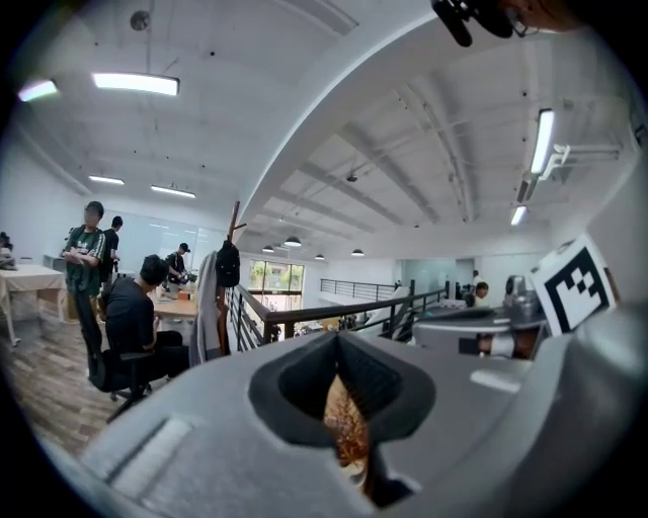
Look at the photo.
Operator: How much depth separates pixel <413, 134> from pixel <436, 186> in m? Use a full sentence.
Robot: The distance from the camera to pixel <436, 186> exceeds that to pixel <413, 134> by 1.40 m.
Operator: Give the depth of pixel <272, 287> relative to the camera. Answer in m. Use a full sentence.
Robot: The camera's distance to pixel <272, 287> comes out to 6.73 m.
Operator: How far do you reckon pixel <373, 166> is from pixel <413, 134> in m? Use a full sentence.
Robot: The distance of pixel <373, 166> from pixel <413, 134> is about 1.13 m.
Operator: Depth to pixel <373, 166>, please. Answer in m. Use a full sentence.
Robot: In this image, the depth of pixel <373, 166> is roughly 3.04 m.
